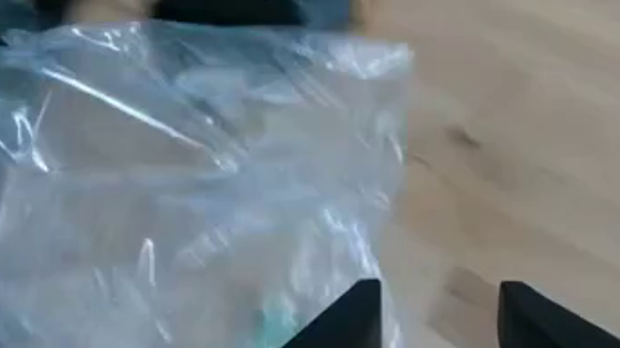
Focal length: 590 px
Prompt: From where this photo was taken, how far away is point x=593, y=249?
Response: 30.3cm

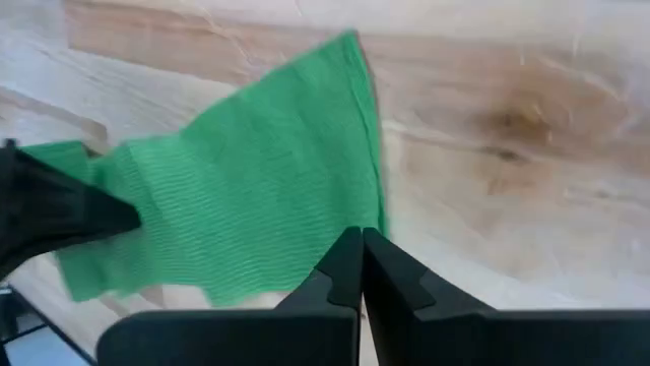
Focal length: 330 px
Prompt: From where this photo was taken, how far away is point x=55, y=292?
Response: 36.7cm

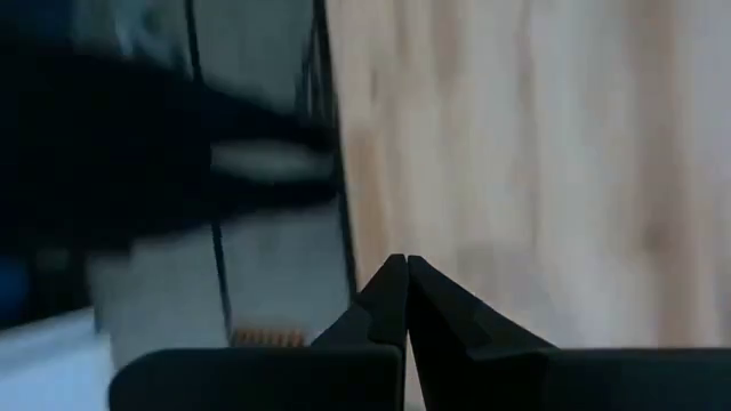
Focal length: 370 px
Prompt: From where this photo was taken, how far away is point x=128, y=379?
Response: 3.6cm

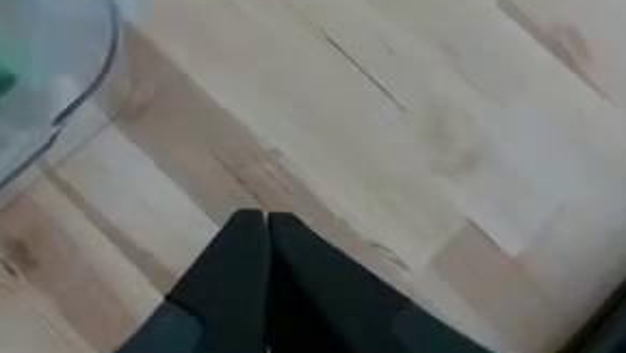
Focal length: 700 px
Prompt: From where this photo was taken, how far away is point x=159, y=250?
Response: 34.5cm

